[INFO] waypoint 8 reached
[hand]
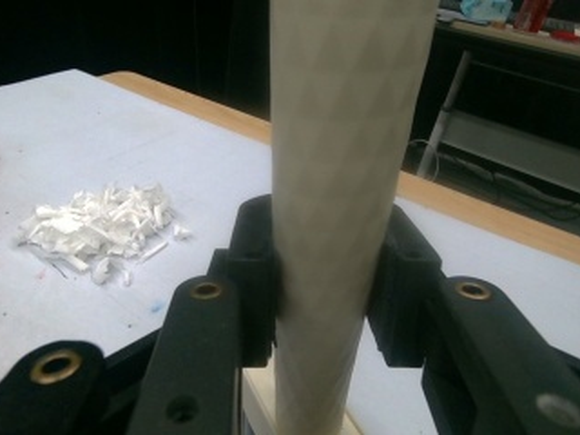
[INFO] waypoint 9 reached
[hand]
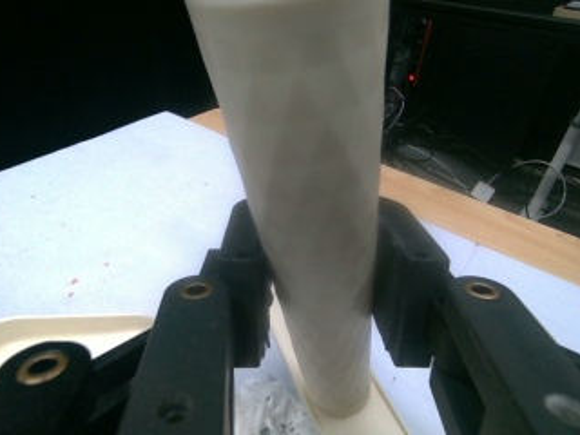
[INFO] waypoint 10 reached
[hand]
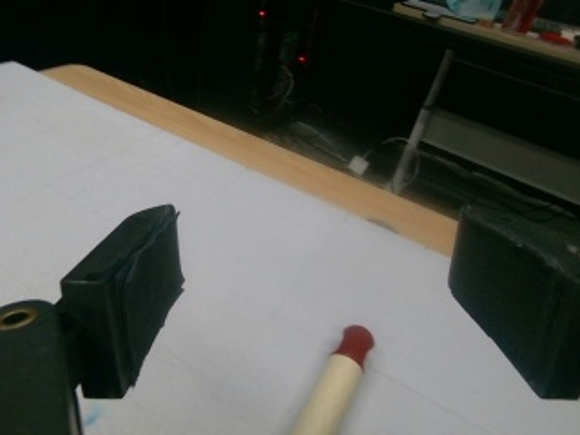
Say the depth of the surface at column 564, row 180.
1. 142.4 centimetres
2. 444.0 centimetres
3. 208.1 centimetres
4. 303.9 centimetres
1
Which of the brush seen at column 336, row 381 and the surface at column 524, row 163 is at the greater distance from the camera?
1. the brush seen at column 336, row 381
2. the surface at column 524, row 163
2
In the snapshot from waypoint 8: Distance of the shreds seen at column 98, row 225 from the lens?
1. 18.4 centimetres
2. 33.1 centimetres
2
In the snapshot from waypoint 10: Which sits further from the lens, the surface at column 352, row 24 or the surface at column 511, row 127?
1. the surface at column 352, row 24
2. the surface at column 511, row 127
1
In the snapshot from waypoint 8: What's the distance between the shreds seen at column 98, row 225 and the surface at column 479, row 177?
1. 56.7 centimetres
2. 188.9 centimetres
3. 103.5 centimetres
2
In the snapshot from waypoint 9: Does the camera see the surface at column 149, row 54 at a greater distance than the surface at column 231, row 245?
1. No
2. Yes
2
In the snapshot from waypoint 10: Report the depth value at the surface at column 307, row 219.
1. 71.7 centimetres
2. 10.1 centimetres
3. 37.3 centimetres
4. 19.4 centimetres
3
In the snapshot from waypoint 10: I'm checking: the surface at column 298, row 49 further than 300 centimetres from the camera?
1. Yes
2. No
2
